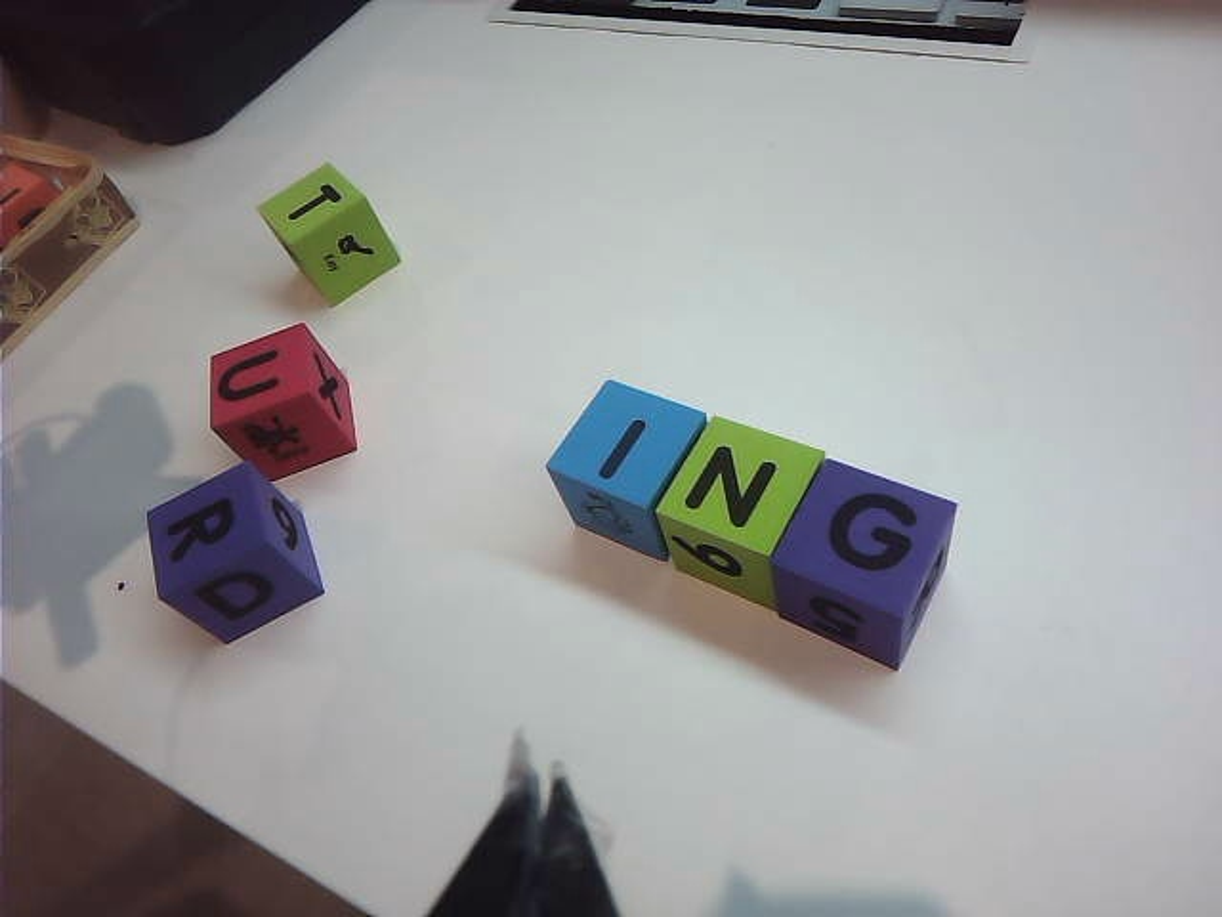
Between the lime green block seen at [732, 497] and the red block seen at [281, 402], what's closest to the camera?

The lime green block is the nearer one.

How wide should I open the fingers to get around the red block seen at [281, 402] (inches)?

Something like 2.9 inches.

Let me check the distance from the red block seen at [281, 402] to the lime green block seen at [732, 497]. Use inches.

Roughly 8.9 inches in a straight line.

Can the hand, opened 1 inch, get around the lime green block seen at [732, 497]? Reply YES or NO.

NO

